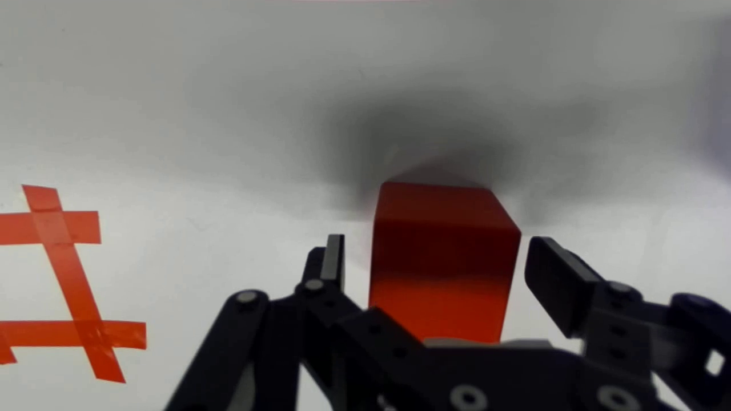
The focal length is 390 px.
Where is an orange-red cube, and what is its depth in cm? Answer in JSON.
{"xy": [445, 309], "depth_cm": 14.2}
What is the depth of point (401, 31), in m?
0.159
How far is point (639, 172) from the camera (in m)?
0.169
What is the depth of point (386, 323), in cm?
9.3
